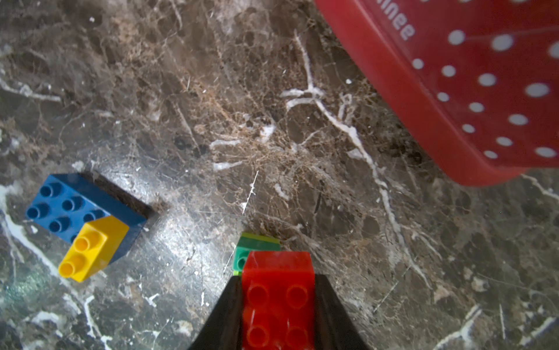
| range to the red lego brick @ 278,297 from gripper tips (m) | 0.013 |
